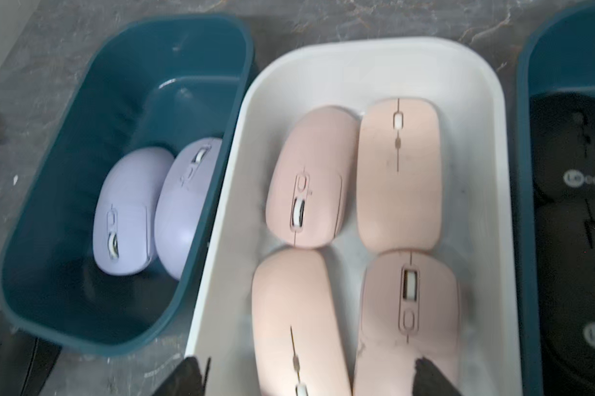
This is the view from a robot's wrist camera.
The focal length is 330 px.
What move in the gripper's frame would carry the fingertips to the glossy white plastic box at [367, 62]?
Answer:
right 35 mm / up 60 mm / forward 165 mm
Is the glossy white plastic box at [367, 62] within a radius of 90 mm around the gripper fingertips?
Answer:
nope
